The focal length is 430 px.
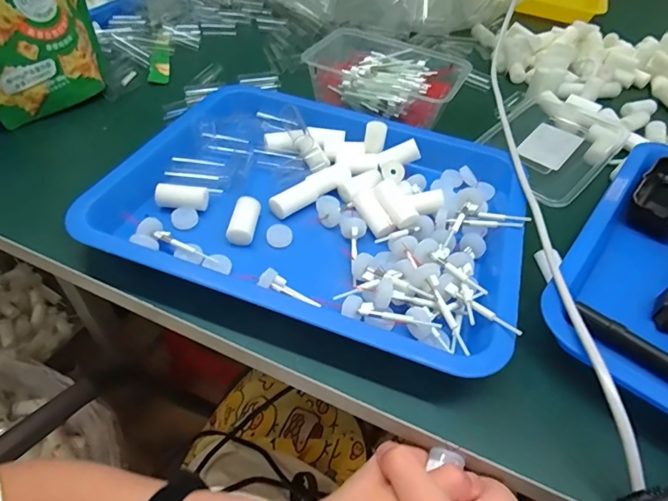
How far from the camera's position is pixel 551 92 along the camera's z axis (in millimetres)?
555

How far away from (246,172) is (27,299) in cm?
63.6

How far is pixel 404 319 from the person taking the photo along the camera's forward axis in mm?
289

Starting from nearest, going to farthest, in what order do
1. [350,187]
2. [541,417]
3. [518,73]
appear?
[541,417]
[350,187]
[518,73]

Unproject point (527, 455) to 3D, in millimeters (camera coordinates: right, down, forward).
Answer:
(119, 126, 267)

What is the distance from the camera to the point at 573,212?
41.8cm

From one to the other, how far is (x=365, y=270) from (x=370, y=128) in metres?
0.166

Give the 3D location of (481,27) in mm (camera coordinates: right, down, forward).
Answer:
(233, -351, 683)

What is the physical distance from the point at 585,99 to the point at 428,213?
0.341 metres

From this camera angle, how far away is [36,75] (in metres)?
0.433

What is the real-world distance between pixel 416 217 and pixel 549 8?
647 millimetres

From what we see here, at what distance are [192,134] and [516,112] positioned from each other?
37.3cm

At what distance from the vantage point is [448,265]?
0.317 meters

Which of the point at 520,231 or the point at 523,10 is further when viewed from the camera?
the point at 523,10

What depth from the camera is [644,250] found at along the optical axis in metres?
0.386

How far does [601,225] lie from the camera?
0.361 meters

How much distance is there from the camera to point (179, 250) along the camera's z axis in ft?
1.097

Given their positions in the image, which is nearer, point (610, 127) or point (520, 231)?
point (520, 231)

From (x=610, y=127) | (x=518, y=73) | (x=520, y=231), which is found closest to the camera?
(x=520, y=231)

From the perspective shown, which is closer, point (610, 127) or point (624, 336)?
point (624, 336)

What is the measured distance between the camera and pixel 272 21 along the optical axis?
26.28 inches

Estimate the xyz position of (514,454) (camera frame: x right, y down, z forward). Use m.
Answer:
(0.112, 0.127, 0.270)

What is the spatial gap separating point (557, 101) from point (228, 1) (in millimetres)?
528
